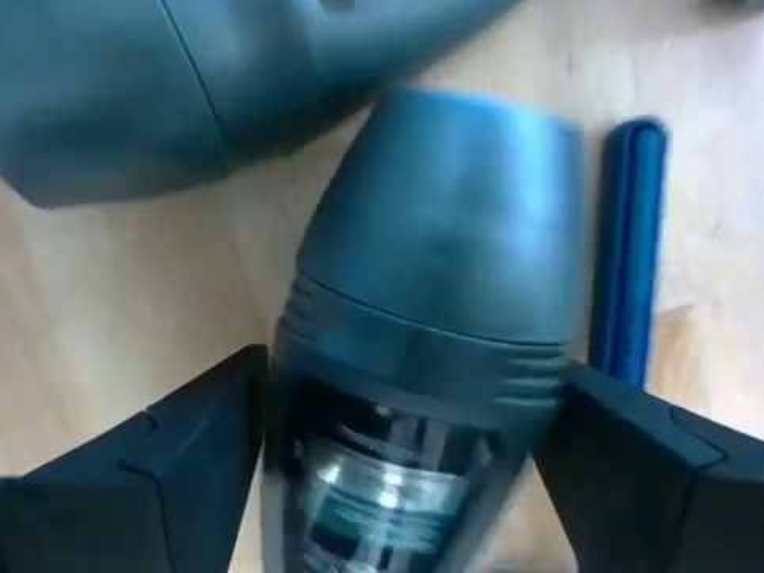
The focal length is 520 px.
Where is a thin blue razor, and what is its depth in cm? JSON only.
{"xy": [635, 247], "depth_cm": 10.1}
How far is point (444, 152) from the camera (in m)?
0.074
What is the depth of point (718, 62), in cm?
10.7
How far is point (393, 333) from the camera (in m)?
0.073
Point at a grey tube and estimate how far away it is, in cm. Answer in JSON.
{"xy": [164, 80], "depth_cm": 7.3}
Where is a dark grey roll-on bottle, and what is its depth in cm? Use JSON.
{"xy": [435, 272], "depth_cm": 7.3}
